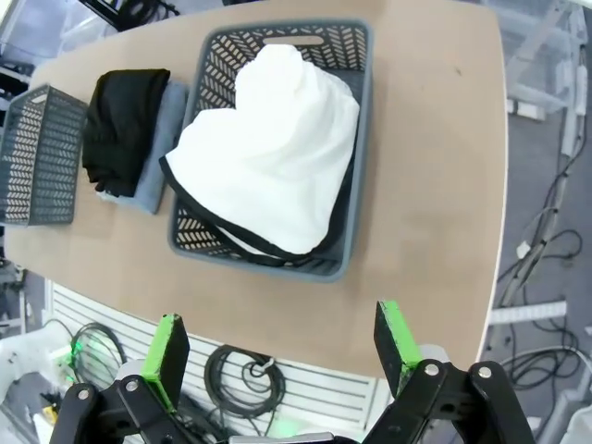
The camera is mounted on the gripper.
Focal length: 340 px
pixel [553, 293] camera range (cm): 109.1
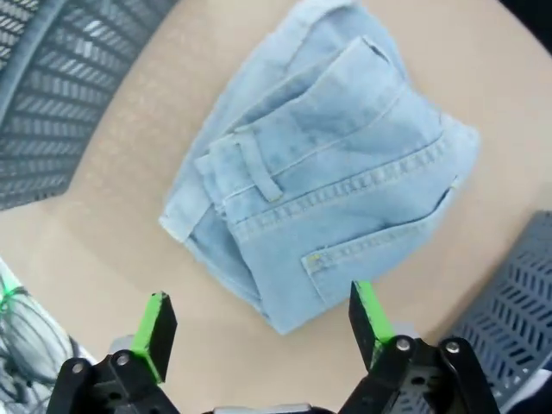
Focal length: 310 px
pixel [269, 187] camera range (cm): 22.2
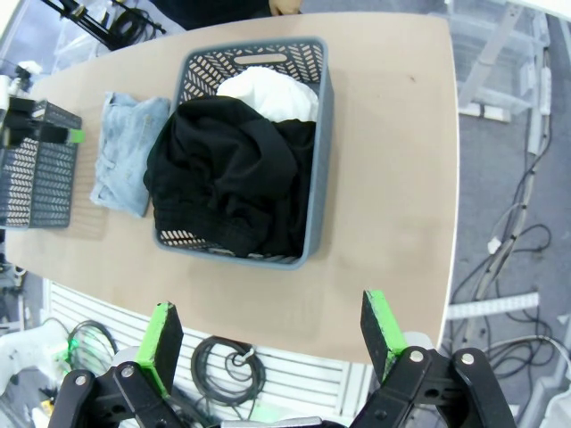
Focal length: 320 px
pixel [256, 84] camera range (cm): 39.0
